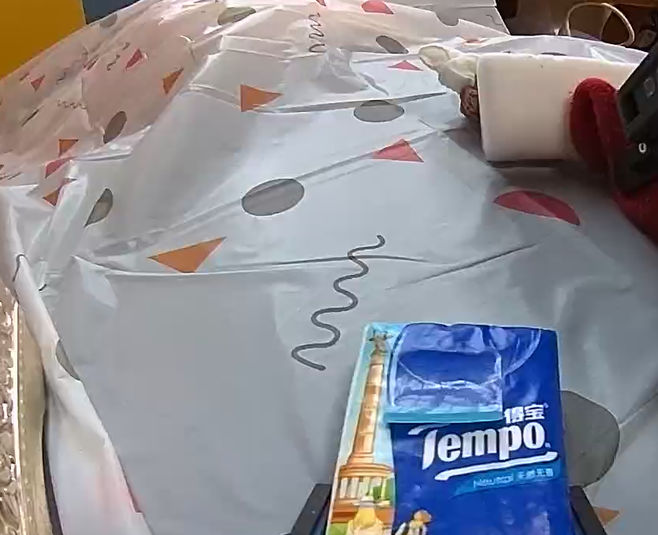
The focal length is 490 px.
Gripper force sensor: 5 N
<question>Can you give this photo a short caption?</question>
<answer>Tissue pack above a patterned tablecloth</answer>
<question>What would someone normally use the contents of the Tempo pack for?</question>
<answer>Wiping the nose, face or hands</answer>
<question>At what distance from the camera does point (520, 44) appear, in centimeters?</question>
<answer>approximately 39.7 centimeters</answer>
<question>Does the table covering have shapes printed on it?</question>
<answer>Yes, it does.</answer>
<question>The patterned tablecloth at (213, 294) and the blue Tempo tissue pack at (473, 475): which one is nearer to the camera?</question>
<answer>the blue Tempo tissue pack</answer>
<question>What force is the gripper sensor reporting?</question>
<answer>The gripper sensor is reporting a force of 5 N.</answer>
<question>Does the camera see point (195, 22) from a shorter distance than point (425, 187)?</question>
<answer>no</answer>
